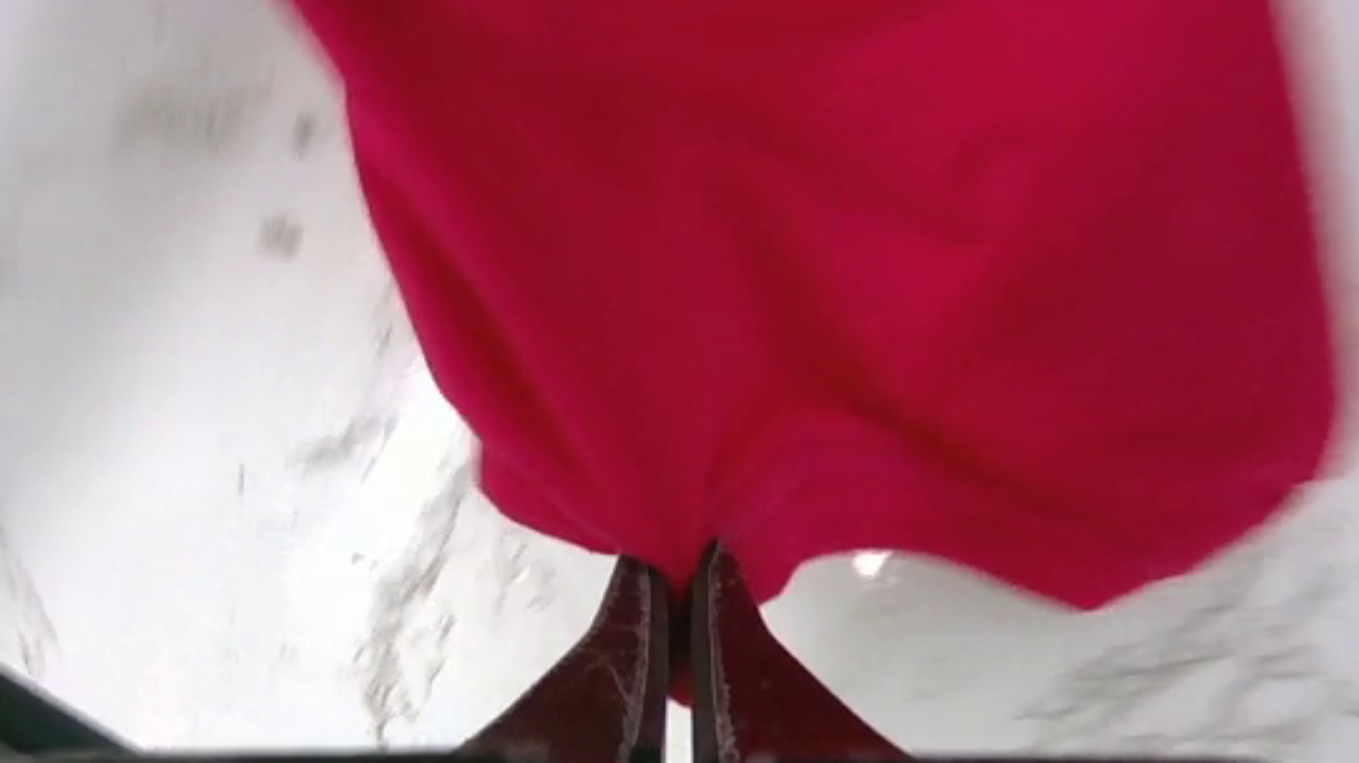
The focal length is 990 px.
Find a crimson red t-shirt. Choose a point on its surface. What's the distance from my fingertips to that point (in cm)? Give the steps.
Where the fingertips would meet: pixel (683, 573), depth ~ 14.9 cm
Crimson red t-shirt: pixel (837, 194), depth ~ 21.0 cm
Ahead = object depth - fingertip depth = 21.0 - 14.9 = 6.1 cm
Right of the fingertips ~ 3.2 cm
Down from the fingertips ~ -7.2 cm
Distance = sqrt(ahead**2 + right**2 + down**2) = sqrt(6.1**2 + 3.2**2 + (-7.2)**2) = 10.0 cm
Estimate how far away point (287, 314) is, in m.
0.237
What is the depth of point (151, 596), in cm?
24.9
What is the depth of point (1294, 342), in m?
0.216
